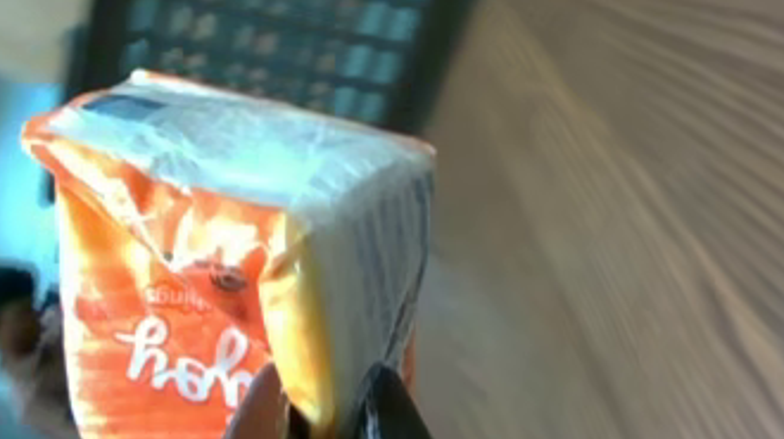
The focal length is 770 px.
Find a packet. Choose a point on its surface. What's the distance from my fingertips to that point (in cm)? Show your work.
Where the fingertips would meet: pixel (326, 410), depth ≈ 9.5 cm
Packet: pixel (243, 205), depth ≈ 8.5 cm
Forward = object depth − fingertip depth = 8.5 − 9.5 = -1.0 cm
Right of the fingertips ≈ -0.9 cm
Down from the fingertips ≈ -2.6 cm
Distance = √(forward² + right² + down²) = √((-1.0)² + (-0.9)² + (-2.6)²) = 2.9 cm
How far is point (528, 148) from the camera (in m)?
0.438
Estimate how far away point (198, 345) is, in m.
0.101
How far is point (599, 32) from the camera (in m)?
0.397
